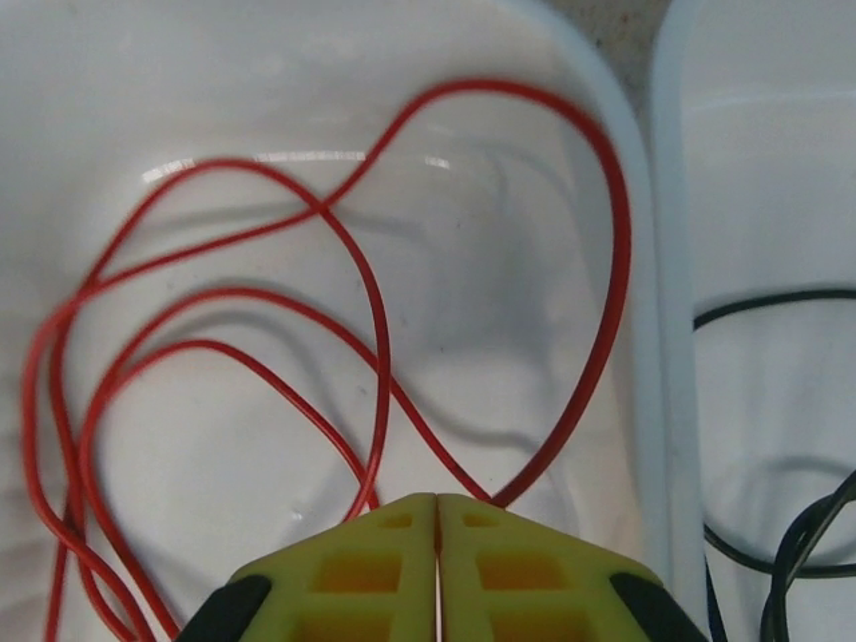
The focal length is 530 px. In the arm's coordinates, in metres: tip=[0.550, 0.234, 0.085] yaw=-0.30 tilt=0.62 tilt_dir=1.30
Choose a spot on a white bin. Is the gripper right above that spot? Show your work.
White bin: pixel (479, 220)
Spot straight below the gripper: (442, 479)
Gap right in the image ≈ 0.012 m
Gap up in the image ≈ 0.076 m
Image right, in the arm's axes = (cos(yaw), sin(yaw)) = (cos(-0.30), sin(-0.30)) = (0.955, -0.296)
Image up, in the arm's axes = (-sin(yaw), cos(yaw)) = (0.296, 0.955)
Move = gap right × image right + gap up × image up = 0.012 × (0.955, -0.296) + 0.076 × (0.296, 0.955) = (0.034, 0.069) m
Target = tip + move = (0.550, 0.234) + (0.034, 0.069) = (0.584, 0.303) m
Length of the move = √(0.034² + 0.069²) = 0.077 m
Lined up (within 0.02 m)? 0.077 ≥ 0.02, so no
